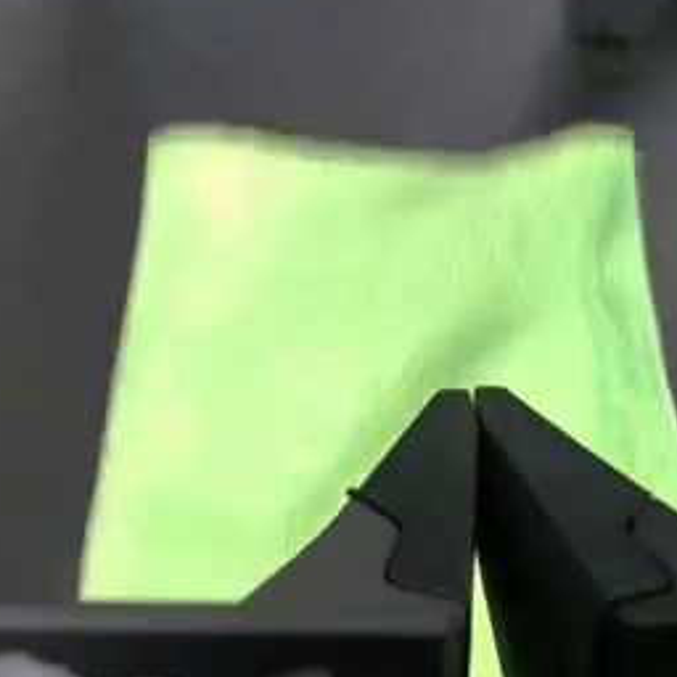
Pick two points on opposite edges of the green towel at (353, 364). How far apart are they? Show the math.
True size ≈ 15.6 cm
Edges: (117, 364), (662, 364)
Size in the image = 662 - 117 = 545 px
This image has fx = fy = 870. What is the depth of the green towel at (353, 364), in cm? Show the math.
Distance = focal length * true size / size in the image = 870 * 15.6 / 545 = 24.9 cm
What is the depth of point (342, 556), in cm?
6.4
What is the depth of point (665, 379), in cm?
25.7
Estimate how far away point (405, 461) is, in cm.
8.3
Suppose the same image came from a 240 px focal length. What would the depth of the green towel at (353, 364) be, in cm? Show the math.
Distance = focal length * true size / size in the image = 240 * 15.6 / 545 = 6.9 cm
